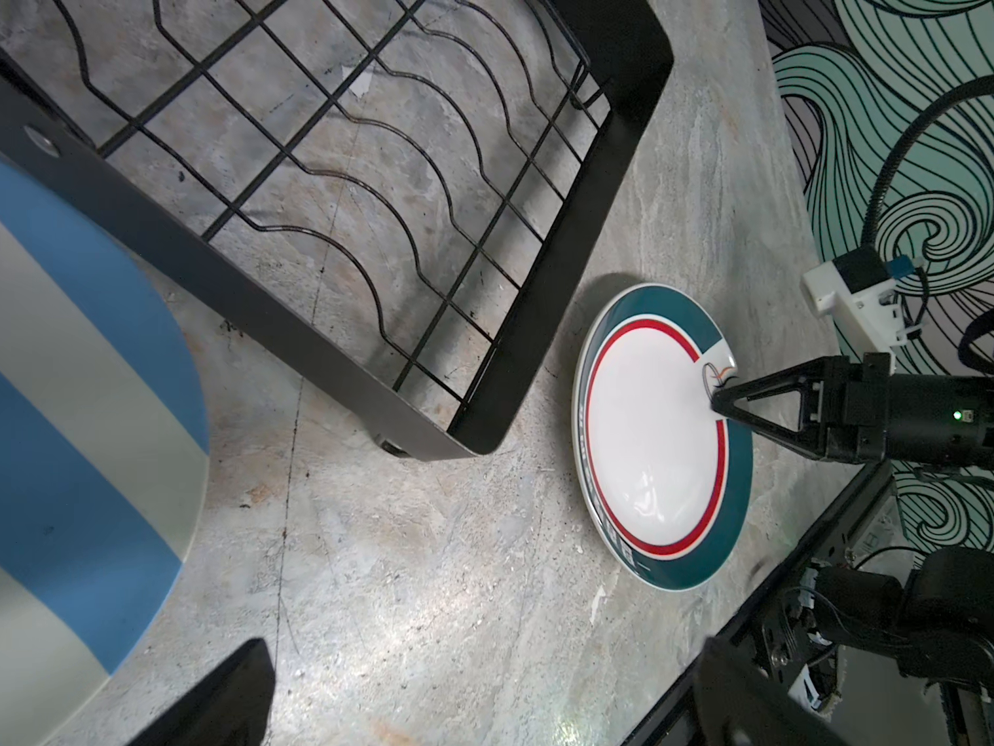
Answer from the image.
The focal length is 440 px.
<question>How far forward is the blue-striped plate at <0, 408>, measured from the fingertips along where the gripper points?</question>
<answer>0.069m</answer>
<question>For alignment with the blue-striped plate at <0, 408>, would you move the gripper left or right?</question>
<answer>left</answer>
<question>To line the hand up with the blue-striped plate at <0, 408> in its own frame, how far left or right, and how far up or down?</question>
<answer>left: 0.156m, then up: 0.022m</answer>
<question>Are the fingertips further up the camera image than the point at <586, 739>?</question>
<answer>yes</answer>
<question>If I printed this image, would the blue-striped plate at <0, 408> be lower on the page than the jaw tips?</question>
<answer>no</answer>
